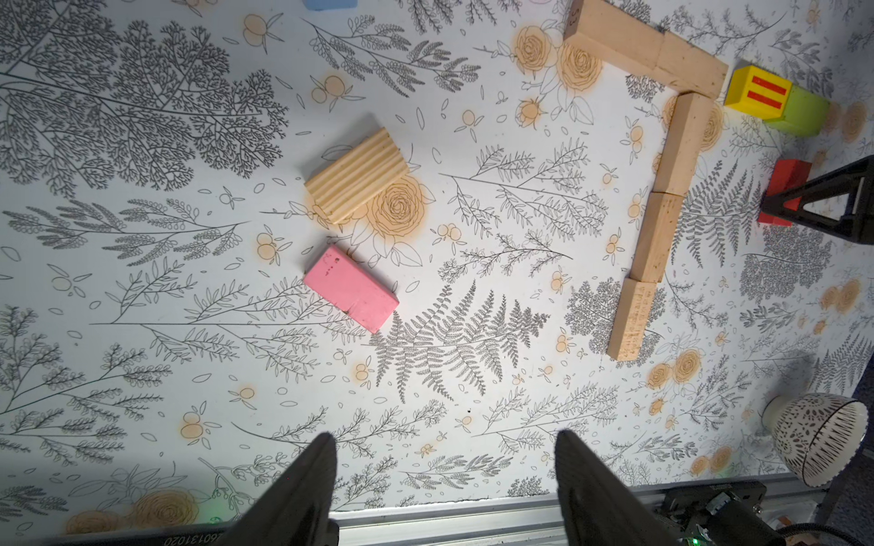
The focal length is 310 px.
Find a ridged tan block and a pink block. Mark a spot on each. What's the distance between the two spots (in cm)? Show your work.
Ridged tan block: pixel (362, 173), depth: about 19.3 cm
Pink block: pixel (335, 277), depth: about 20.4 cm
Gap across the image: about 6.5 cm
Depth gap = 20.4 - 19.3 = 1.1 cm
Straight-line distance = sqrt(gap across the image^2 + depth gap^2) = sqrt(6.5^2 + 1.1^2) = 6.6 cm
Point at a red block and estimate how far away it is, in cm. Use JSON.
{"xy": [790, 173], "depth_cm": 30.6}
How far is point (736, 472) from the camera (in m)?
0.43
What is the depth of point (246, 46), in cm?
17.3
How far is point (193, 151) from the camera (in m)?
0.18
